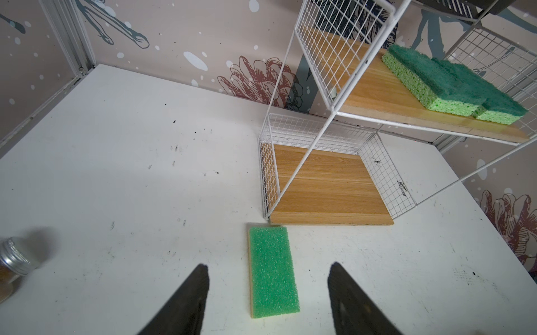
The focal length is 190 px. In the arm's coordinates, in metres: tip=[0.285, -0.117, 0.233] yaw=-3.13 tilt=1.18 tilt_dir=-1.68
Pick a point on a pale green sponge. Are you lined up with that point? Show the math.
Pale green sponge: pixel (273, 272)
Going straight down, the gripper lands at: (219, 312)
Gap right in the picture ~ 0.073 m
Gap up in the picture ~ 0.045 m
Picture right, in the arm's axes = (cos(yaw), sin(yaw)) = (cos(-3.13), sin(-3.13)) = (-1.000, -0.012)
Picture up, in the arm's axes = (-sin(yaw), cos(yaw)) = (0.012, -1.000)
Move = gap right * picture right + gap up * picture up = 0.073 * (-1.000, -0.012) + 0.045 * (0.012, -1.000) = (-0.072, -0.046) m
Target = tip + move = (0.285, -0.117) + (-0.072, -0.046) = (0.213, -0.163) m
Length of the move = sqrt((-0.072)**2 + (-0.046)**2) = 0.085 m
Lined up (within 0.02 m)? 0.085 >= 0.02, so no
